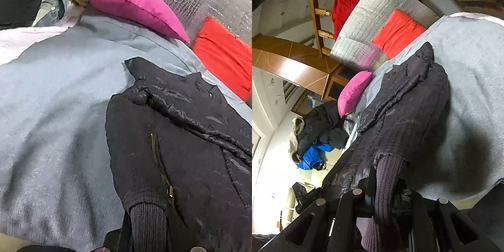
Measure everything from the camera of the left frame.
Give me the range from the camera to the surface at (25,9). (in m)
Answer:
0.396 m
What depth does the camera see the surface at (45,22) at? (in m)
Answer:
0.510 m
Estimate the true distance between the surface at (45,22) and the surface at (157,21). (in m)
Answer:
0.339 m
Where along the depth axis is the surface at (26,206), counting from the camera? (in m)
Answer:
0.192 m
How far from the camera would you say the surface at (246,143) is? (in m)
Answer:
0.392 m
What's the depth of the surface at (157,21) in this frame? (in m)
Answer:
0.589 m
